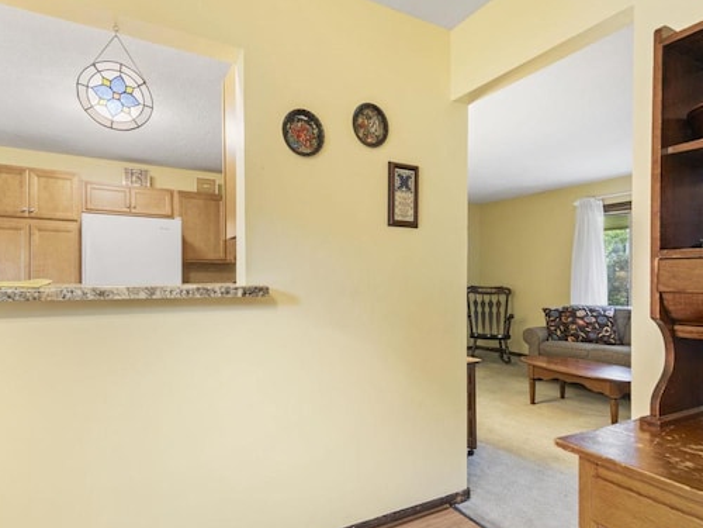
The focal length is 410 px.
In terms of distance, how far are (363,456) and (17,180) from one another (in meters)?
3.42

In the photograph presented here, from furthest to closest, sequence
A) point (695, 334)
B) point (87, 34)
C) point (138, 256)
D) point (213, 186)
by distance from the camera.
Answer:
point (213, 186) > point (138, 256) > point (87, 34) > point (695, 334)

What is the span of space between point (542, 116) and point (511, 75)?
138 centimetres

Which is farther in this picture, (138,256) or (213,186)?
(213,186)

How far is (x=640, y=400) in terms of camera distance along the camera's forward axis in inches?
53.4

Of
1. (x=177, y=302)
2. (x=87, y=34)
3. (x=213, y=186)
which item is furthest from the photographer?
(x=213, y=186)

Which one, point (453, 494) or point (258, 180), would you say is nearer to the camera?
point (258, 180)

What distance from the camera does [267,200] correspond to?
5.38ft

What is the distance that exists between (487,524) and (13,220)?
390 cm

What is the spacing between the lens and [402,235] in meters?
1.98

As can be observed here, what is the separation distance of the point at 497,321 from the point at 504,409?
2742mm

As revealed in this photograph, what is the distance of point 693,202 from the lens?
1192 millimetres

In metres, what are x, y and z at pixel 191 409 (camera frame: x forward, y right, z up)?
(1.48, -0.60, -0.54)

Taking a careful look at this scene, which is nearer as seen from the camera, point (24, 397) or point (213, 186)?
point (24, 397)

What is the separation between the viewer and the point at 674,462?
2.96 feet

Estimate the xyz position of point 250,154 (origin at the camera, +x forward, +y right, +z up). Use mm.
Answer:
(1611, -400, 431)

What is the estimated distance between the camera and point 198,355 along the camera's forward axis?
59.1 inches

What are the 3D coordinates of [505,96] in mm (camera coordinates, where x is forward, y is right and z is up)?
(2767, 1001, 1091)

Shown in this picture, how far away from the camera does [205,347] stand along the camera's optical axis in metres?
1.51

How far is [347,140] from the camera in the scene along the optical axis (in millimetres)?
1839

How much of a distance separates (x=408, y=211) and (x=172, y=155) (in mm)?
2777

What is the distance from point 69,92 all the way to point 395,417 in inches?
106

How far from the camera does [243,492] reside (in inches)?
61.8
